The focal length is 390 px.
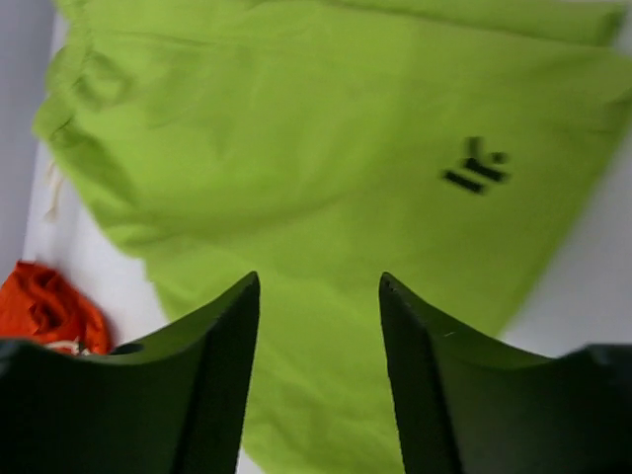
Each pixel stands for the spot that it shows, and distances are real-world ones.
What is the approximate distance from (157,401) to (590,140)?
22.3cm

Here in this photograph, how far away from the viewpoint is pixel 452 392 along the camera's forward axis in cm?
6.7

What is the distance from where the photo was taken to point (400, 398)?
0.355ft

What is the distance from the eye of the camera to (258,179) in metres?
0.313

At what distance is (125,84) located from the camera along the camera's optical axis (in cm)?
39.6

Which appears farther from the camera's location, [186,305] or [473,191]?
[186,305]

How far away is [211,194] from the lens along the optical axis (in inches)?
13.37

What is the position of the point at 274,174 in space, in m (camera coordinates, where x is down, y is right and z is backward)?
(-0.055, -0.033, -0.306)

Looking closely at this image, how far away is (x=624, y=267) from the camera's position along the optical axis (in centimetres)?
18.1

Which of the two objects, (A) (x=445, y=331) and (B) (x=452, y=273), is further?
(B) (x=452, y=273)

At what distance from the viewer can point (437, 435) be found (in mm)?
75

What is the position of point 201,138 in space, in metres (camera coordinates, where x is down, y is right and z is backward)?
(-0.092, -0.100, -0.335)

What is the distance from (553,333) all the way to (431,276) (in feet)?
0.234

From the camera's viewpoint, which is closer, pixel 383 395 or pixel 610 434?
pixel 610 434

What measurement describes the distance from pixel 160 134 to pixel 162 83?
0.169ft

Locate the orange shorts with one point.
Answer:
(40,306)

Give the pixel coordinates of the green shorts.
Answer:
(296, 127)

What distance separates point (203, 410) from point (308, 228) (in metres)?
0.211

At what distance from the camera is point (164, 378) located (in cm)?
6.3
